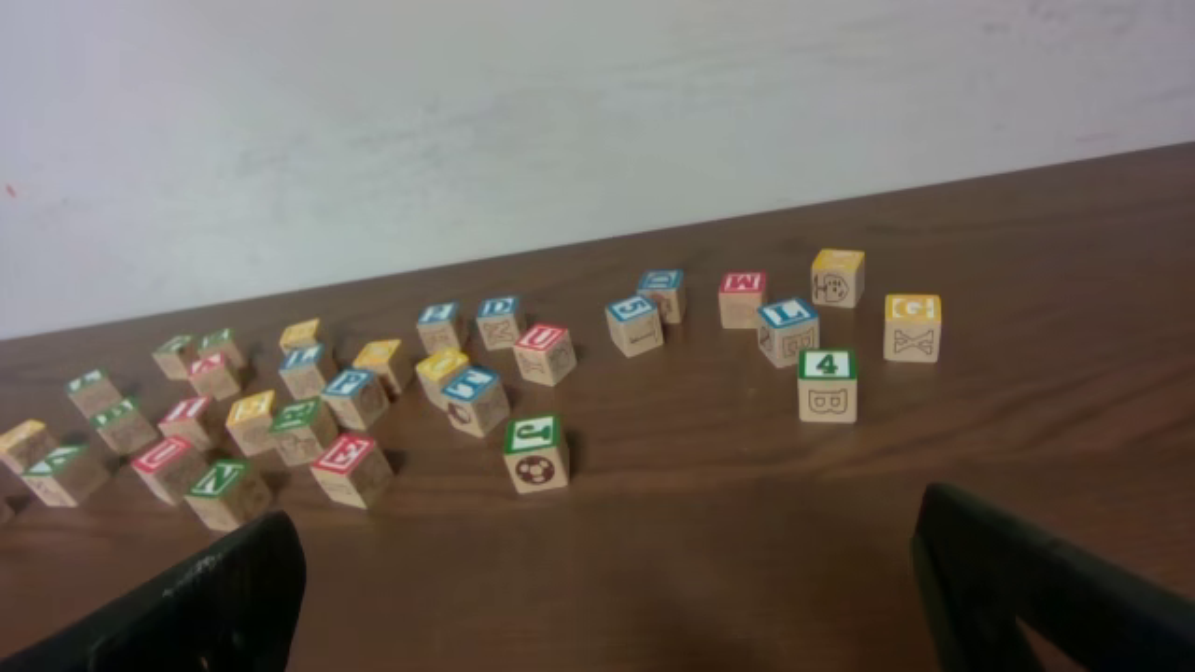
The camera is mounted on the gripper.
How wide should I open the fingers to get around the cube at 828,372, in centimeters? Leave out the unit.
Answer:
2.9
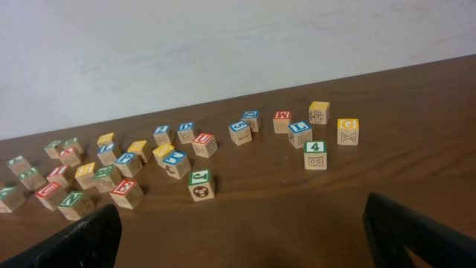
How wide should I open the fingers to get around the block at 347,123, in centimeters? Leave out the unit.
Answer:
2.9
